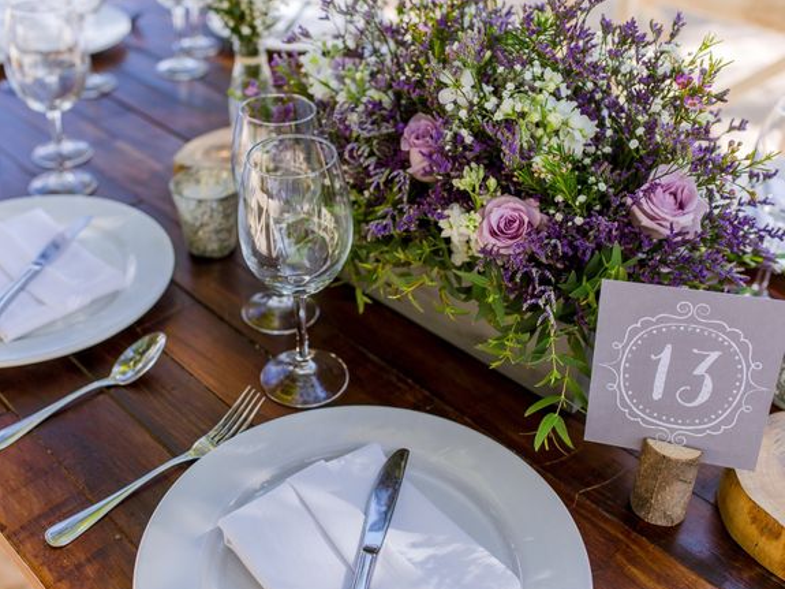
I'd like to know the width of the wine glass at <296, 252>. Tell me briefly.
Something like 8.0 centimetres.
How long is the wine glass at <296, 252>? Tell me briefly.
I'd say 20.8 centimetres.
which is nearer, the folded white napkin at <8, 258> or the silver fork at <195, 453>
Tell me briefly.
Pretty sure it's the silver fork.
i need the depth for the wooden planter box at <463, 334>
Tell me briefly.
About 115.4 centimetres.
Find the distance between the silver fork at <195, 453> and the wooden planter box at <463, 334>. Tell me briefly.
Roughly 25.2 centimetres in a straight line.
